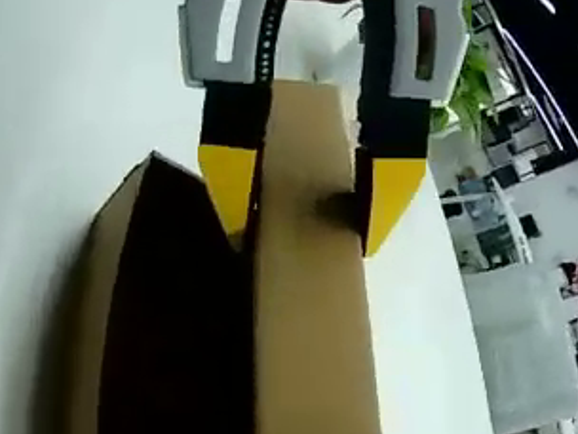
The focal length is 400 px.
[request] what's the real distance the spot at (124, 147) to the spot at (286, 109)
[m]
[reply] around 0.209m
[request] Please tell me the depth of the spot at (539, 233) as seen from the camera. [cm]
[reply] around 469.8cm
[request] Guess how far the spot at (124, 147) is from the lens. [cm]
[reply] around 34.9cm
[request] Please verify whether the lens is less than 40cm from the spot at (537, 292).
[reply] no
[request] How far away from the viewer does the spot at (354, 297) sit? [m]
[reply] around 0.132m
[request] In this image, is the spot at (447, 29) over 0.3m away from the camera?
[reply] no
